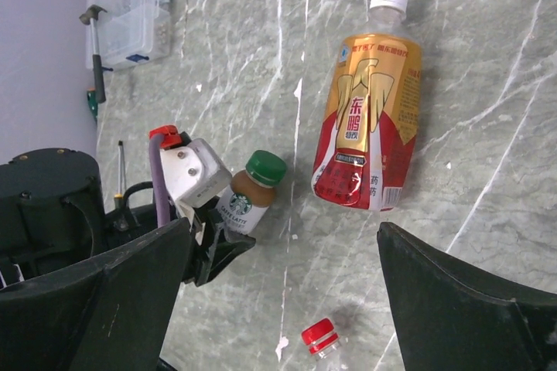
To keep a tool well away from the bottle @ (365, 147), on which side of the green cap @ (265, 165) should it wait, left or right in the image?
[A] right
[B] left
[B] left
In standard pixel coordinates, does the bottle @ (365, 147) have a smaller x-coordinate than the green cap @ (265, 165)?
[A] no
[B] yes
[A] no
